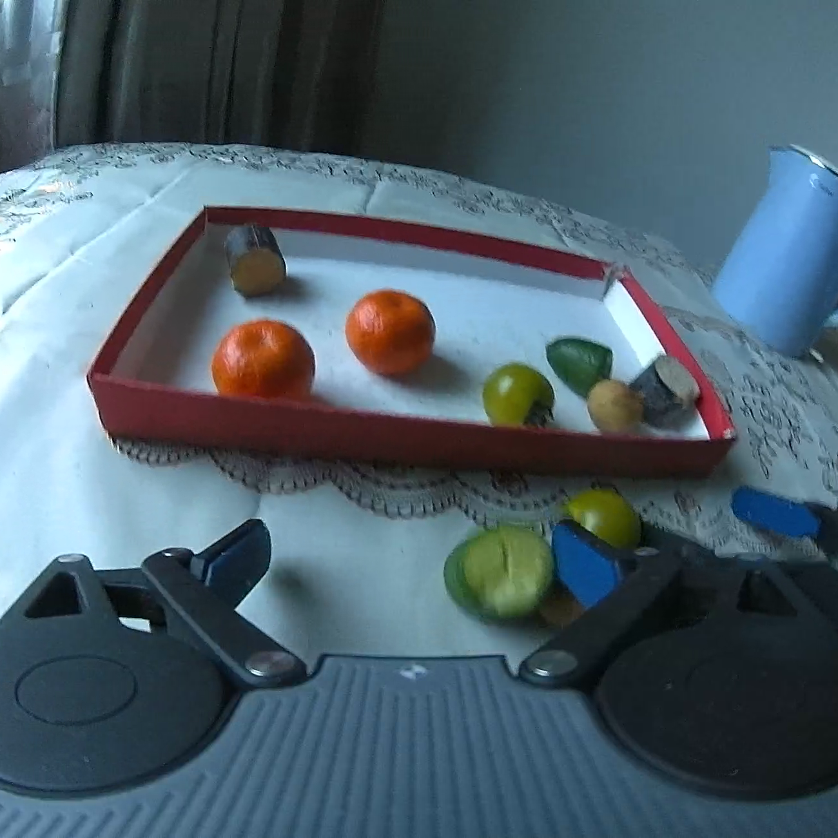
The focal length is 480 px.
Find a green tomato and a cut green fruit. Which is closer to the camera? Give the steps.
Green tomato: at (512, 394), depth ≈ 21.2 cm
Cut green fruit: at (499, 571), depth ≈ 14.1 cm
Compare the depths: 14.1 < 21.2
Closer: cut green fruit
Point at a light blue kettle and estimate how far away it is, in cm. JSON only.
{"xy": [799, 258], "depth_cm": 37.8}
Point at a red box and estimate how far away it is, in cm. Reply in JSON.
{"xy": [362, 439], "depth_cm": 18.5}
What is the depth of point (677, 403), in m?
0.240
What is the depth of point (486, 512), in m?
0.196
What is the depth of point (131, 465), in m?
0.171
